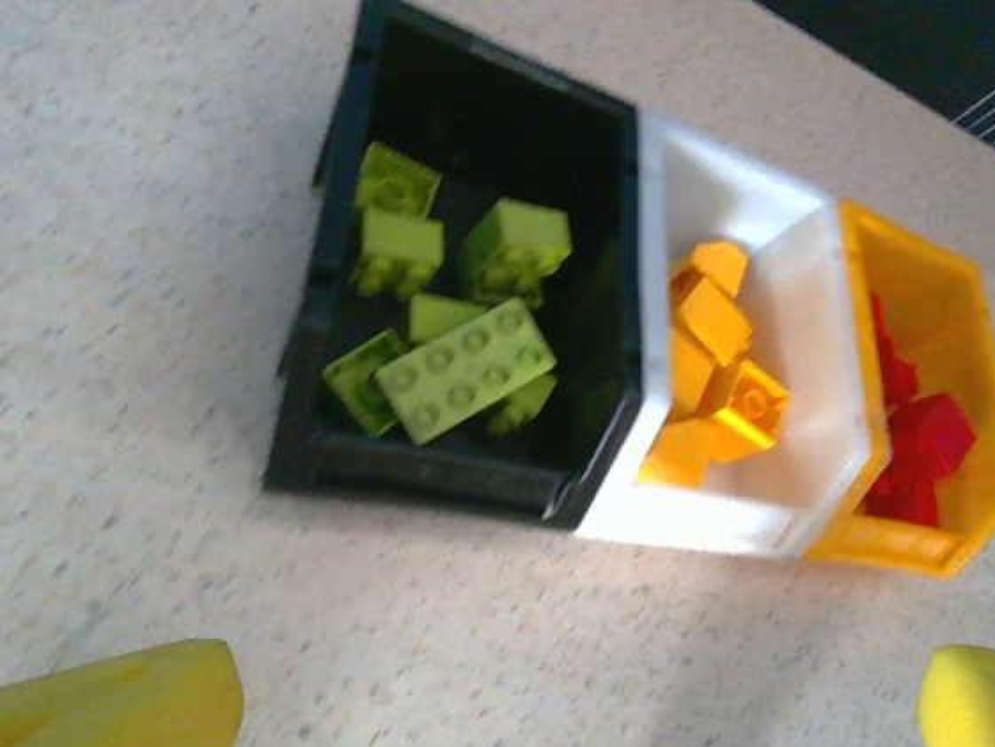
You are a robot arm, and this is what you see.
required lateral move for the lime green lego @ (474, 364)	left
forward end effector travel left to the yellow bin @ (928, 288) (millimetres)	340
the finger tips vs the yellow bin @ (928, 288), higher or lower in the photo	lower
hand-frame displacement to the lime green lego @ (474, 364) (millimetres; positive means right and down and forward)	(-40, 27, 177)
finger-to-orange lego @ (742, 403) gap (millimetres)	251
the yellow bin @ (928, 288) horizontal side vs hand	right
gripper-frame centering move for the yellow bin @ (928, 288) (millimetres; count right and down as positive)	(209, 41)
